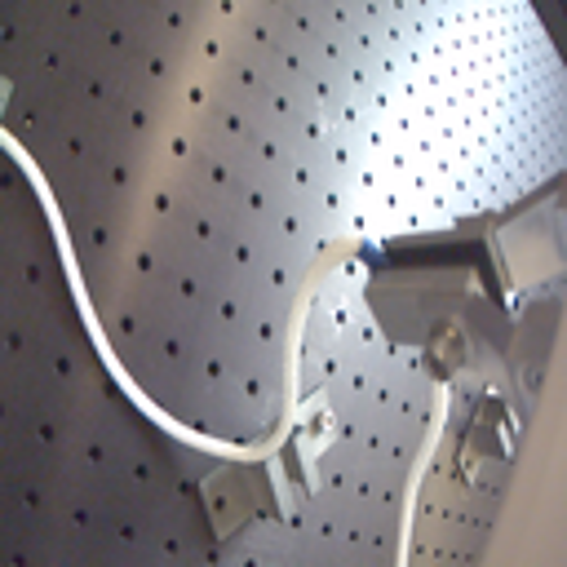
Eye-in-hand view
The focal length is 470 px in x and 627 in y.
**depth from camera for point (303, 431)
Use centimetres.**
23.8 cm

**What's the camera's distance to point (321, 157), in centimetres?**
28.8 cm

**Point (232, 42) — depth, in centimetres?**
25.4 cm

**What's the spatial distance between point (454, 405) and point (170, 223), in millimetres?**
252 mm

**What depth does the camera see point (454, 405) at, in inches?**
14.1 in

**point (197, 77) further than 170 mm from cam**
Yep

